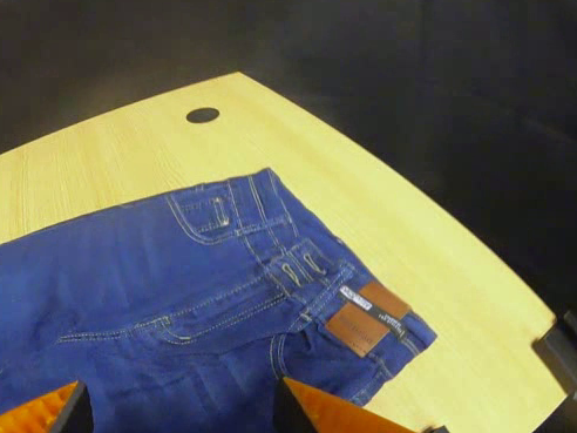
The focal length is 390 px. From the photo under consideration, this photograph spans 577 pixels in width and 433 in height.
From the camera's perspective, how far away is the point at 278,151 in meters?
0.468

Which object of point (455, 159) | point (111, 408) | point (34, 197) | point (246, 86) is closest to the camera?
point (111, 408)

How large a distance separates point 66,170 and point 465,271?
0.499 m

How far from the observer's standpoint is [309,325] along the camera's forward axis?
0.259m

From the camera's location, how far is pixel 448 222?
38.1cm

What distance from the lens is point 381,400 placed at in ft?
0.777

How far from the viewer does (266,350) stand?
0.813 feet

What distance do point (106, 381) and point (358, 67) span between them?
70.4cm

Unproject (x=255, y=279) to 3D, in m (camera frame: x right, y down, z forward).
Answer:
(-0.025, 0.057, 0.294)

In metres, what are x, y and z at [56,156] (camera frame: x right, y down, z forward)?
(-0.334, -0.106, 0.471)

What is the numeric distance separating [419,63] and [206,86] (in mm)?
411

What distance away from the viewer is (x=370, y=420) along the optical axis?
0.107m

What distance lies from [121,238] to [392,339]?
26.3 cm

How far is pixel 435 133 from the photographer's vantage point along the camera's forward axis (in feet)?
2.417

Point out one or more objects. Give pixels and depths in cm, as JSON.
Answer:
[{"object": "worktop", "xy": [124, 160], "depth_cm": 45.7}]

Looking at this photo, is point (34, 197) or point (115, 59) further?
point (115, 59)

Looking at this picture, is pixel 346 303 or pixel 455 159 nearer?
pixel 346 303

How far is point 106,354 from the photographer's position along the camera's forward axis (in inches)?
9.28
